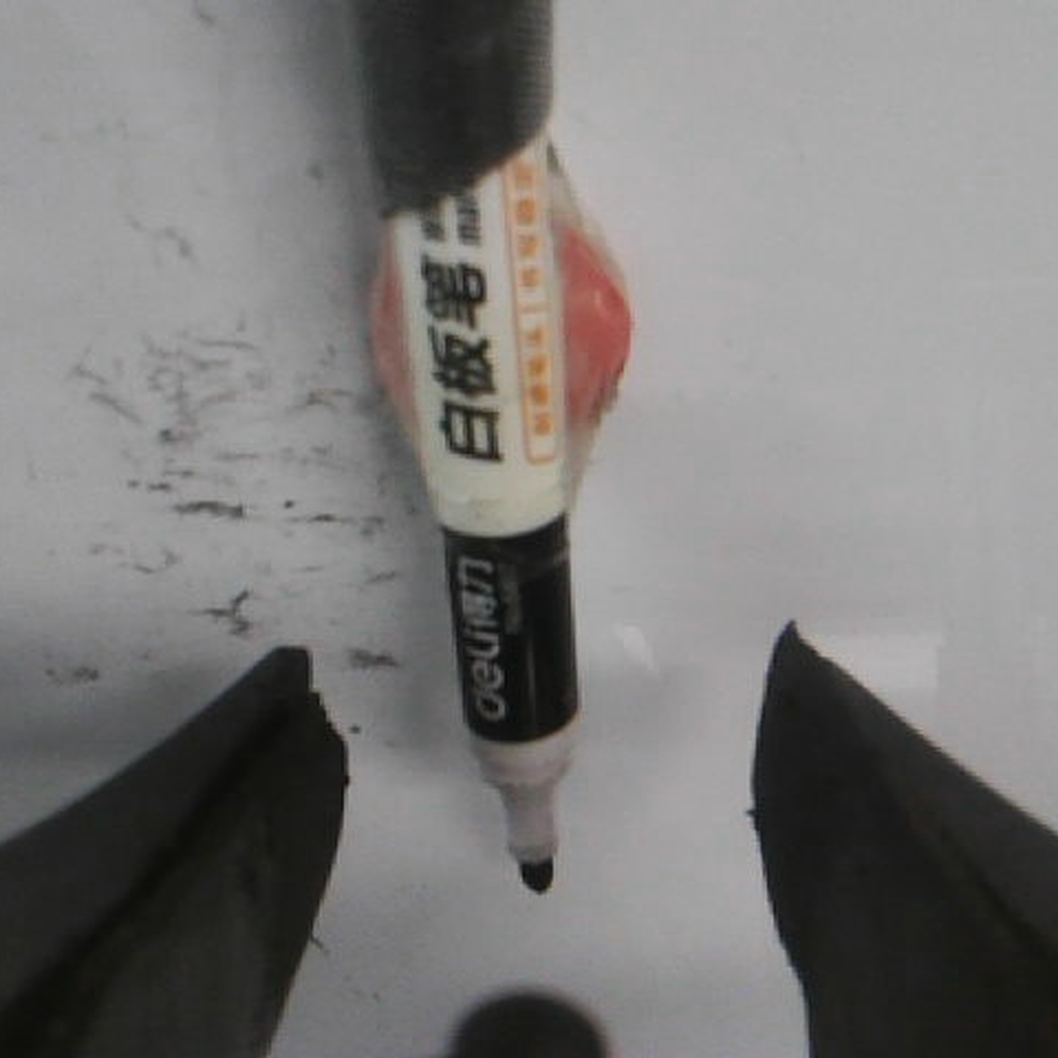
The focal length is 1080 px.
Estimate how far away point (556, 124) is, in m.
0.121
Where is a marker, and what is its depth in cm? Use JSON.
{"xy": [457, 67], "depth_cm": 9.4}
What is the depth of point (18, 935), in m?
0.066
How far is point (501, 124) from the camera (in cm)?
9.6
